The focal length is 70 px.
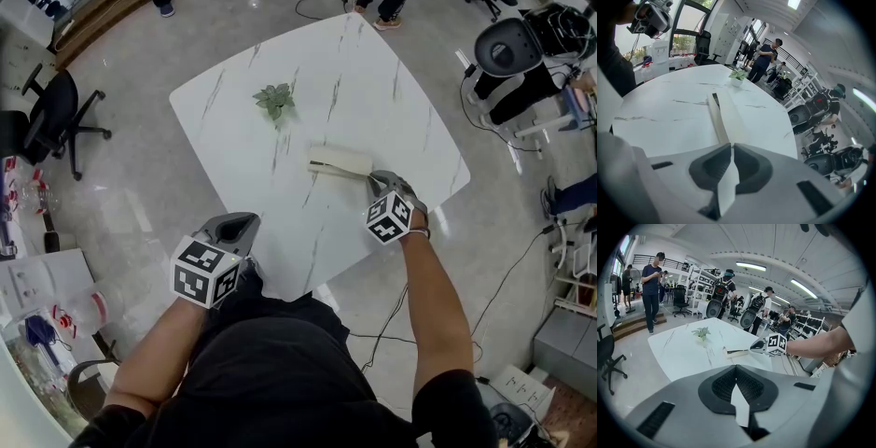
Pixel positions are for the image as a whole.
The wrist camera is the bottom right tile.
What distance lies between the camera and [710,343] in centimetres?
39.0

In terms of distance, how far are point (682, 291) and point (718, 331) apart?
2820 mm

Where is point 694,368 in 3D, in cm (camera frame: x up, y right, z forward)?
(-14.2, -16.5, 22.1)

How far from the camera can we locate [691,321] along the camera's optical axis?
1.97 meters

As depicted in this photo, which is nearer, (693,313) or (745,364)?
(745,364)

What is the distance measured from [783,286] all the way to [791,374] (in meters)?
4.32

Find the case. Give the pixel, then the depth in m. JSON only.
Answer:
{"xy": [738, 352], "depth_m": 0.386}

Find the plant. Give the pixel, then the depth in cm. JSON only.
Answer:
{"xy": [701, 332], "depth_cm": 34.1}

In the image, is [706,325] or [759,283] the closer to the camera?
[706,325]

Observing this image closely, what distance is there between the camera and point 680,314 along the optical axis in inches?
81.91

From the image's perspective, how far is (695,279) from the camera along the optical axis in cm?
183.2

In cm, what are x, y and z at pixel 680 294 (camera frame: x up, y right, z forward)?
(147.9, -209.6, 182.3)

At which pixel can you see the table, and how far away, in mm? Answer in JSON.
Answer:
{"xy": [679, 351], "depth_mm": 254}

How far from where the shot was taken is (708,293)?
8.749 feet

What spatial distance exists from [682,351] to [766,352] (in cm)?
39.2

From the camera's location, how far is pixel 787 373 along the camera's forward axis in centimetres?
132.1

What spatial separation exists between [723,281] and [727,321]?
2.09 meters

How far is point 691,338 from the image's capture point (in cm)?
36.0

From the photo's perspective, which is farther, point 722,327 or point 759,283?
point 759,283

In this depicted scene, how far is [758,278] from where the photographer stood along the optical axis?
124.87 inches
